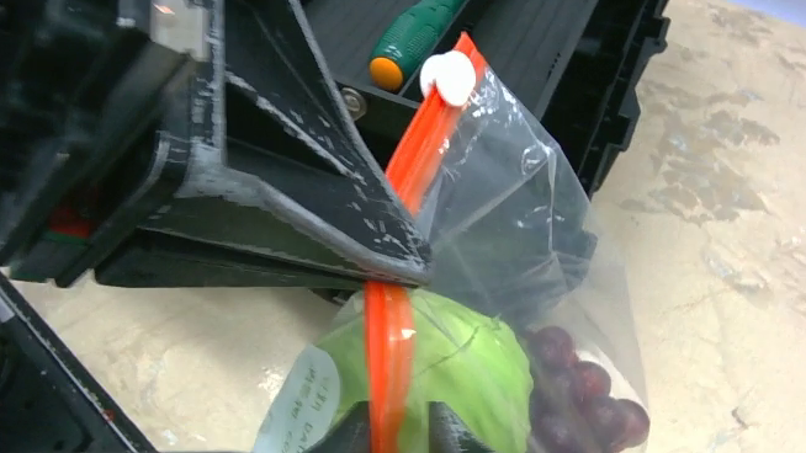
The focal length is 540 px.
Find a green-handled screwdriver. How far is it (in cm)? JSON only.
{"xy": [403, 48], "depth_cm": 23.7}
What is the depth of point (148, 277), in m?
0.114
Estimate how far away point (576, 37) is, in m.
0.243
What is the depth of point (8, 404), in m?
0.353
